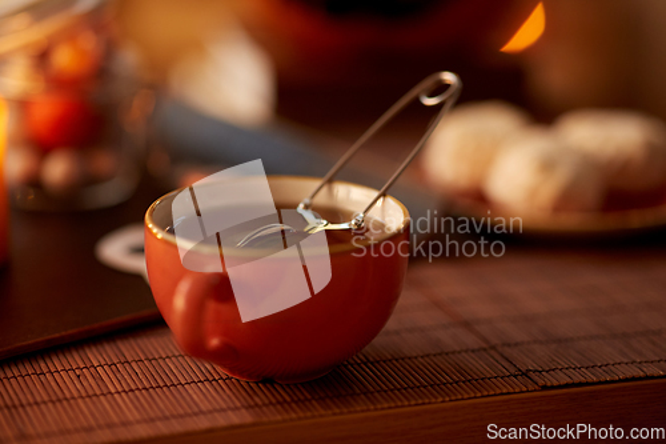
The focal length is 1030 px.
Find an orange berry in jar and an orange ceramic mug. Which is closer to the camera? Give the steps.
Orange berry in jar: pixel (61, 120), depth ≈ 59.8 cm
Orange ceramic mug: pixel (300, 323), depth ≈ 38.3 cm
Depths: 38.3 < 59.8
Closer: orange ceramic mug
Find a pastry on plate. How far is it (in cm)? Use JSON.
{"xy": [544, 176], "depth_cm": 59.8}
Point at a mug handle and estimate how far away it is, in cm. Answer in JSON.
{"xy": [195, 319], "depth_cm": 38.0}
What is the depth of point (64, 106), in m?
0.594
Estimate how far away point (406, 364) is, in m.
0.439
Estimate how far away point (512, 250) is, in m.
0.590
